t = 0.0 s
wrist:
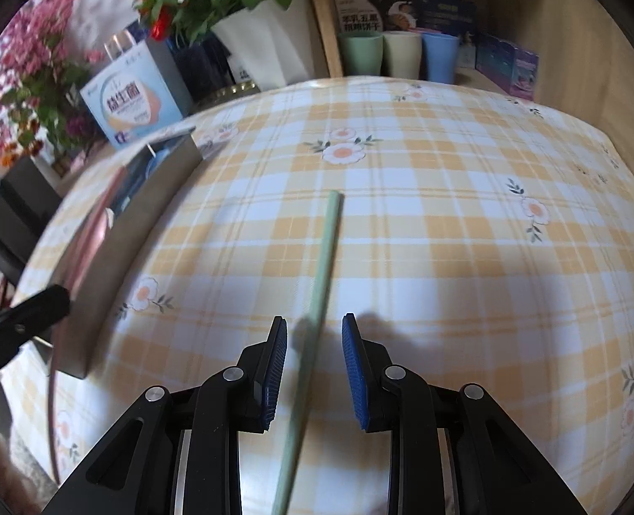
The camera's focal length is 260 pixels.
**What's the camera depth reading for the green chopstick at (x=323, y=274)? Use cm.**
15.1 centimeters

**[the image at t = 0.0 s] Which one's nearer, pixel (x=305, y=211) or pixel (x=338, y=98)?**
Pixel (x=305, y=211)

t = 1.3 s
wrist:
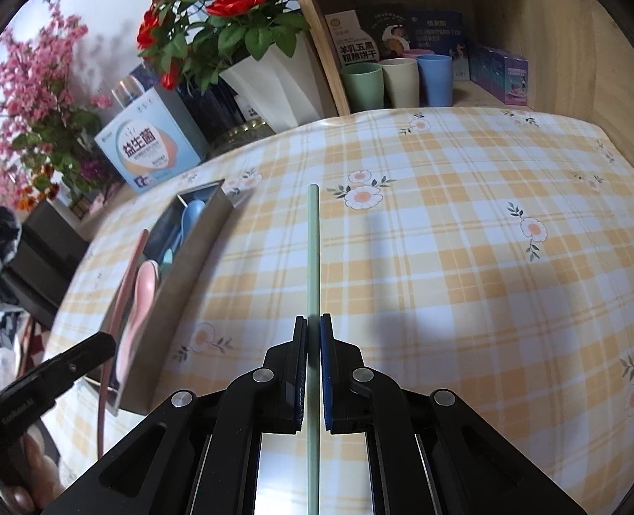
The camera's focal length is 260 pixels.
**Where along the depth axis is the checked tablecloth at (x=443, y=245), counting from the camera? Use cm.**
19.6 centimeters

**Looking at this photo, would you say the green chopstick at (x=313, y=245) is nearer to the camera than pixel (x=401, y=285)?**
Yep

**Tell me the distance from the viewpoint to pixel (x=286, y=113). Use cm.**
39.0 centimeters

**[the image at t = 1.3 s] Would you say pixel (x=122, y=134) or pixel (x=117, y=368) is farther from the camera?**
Pixel (x=122, y=134)

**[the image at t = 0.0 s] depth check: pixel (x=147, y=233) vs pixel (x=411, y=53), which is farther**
Pixel (x=411, y=53)

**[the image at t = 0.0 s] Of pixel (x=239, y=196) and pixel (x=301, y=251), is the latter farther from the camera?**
Nope

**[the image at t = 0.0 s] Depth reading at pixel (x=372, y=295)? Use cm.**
13.9 centimeters

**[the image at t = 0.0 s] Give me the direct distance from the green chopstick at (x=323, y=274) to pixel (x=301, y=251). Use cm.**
2.3 centimeters

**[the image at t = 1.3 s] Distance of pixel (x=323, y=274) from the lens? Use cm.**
21.4 centimeters

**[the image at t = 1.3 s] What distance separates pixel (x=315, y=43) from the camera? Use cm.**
27.7 centimeters

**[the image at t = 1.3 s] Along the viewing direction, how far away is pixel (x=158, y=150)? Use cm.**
51.1 centimeters

